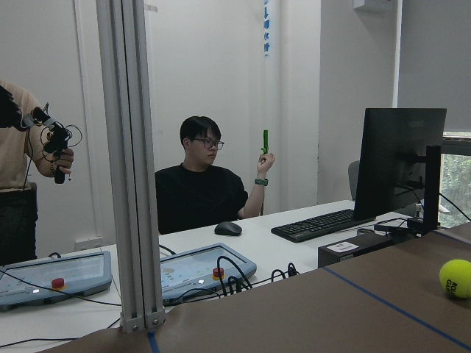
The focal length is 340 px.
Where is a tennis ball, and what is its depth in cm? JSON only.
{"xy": [455, 272], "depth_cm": 60.9}
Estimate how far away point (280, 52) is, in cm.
254.6
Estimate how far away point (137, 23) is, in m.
0.497
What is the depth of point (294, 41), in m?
2.424
